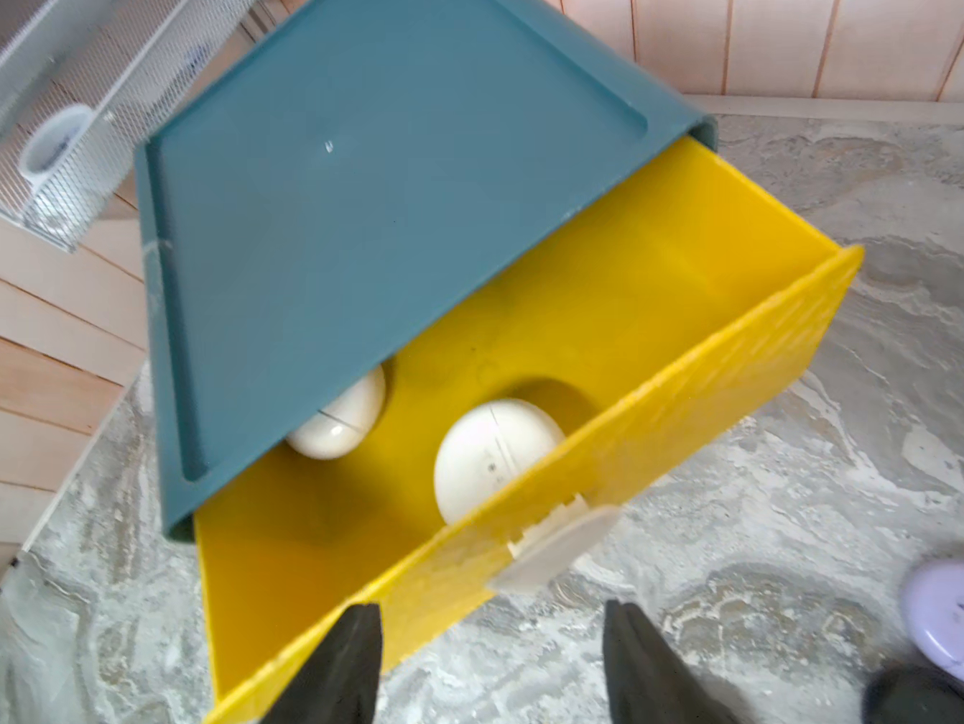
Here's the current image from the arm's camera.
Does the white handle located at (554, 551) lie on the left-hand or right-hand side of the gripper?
Right
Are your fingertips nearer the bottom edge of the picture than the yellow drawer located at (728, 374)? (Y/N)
Y
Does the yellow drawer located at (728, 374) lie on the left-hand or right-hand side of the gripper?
Right
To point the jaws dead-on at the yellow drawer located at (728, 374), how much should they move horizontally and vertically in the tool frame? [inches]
2.3 inches right; 1.1 inches up
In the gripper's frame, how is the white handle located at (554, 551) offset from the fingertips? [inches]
0.6 inches right; 0.9 inches down; 1.5 inches forward
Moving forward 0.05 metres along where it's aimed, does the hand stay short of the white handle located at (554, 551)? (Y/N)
N
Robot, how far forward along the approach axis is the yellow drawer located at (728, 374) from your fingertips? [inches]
About 1.8 inches
